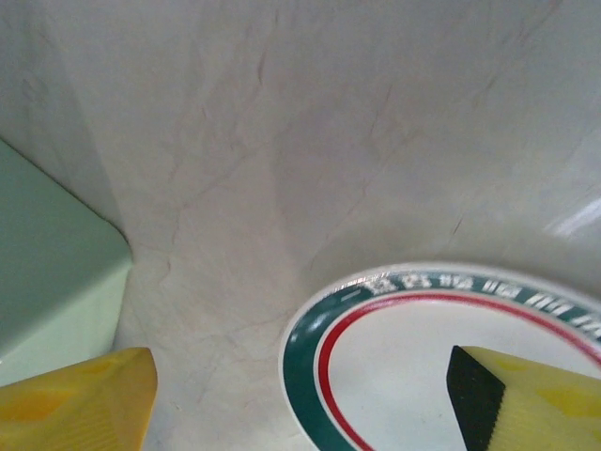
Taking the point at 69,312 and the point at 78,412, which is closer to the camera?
the point at 78,412

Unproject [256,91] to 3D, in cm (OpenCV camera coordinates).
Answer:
(-1.7, -5.7, 15.5)

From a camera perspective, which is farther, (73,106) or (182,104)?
(73,106)

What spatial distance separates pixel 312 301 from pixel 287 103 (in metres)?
0.09

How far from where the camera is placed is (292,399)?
0.22 metres

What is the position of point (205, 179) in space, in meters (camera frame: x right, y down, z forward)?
(-0.047, -0.024, 0.189)

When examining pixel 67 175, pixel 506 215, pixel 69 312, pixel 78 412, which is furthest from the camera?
pixel 67 175

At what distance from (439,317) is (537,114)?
86 millimetres

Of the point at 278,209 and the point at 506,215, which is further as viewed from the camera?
the point at 278,209

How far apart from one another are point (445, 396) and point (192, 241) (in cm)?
15.5

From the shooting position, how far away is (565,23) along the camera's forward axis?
4.12 inches

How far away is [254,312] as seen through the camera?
218 millimetres

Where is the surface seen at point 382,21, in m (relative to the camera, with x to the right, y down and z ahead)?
(0.029, -0.070, 0.124)

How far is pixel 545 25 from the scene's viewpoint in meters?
0.11

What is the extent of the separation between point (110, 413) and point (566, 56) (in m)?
0.15

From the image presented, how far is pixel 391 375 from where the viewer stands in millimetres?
186

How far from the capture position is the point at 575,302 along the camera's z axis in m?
0.13

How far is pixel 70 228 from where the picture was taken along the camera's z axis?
8.85 inches

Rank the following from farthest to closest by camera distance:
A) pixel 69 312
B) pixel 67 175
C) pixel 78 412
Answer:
1. pixel 67 175
2. pixel 69 312
3. pixel 78 412

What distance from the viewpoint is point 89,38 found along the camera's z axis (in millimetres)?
181

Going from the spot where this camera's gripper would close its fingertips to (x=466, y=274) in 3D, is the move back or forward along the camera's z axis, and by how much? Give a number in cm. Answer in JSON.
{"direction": "forward", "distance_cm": 5.1}

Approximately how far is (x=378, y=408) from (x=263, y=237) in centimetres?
11.3

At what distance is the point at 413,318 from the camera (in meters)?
0.16

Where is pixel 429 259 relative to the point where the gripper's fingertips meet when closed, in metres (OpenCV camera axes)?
(0.055, -0.021, 0.063)

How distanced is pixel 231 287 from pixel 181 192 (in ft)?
0.20

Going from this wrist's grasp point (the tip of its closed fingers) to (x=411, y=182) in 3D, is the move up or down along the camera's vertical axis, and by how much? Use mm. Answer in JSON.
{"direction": "up", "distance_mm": 52}

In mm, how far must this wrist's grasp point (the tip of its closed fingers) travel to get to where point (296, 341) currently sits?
107
